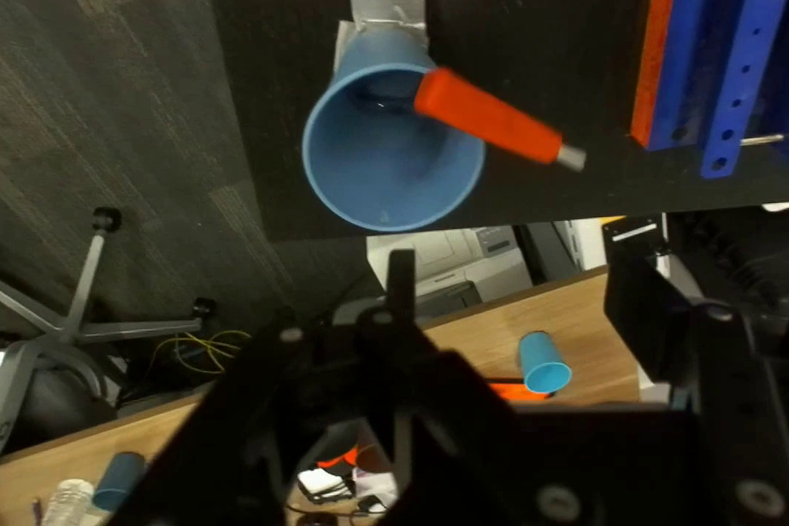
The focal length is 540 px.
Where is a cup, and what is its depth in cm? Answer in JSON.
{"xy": [545, 372], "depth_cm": 93.5}
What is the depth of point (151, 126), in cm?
154.0
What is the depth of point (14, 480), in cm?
115.0
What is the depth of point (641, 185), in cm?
46.8
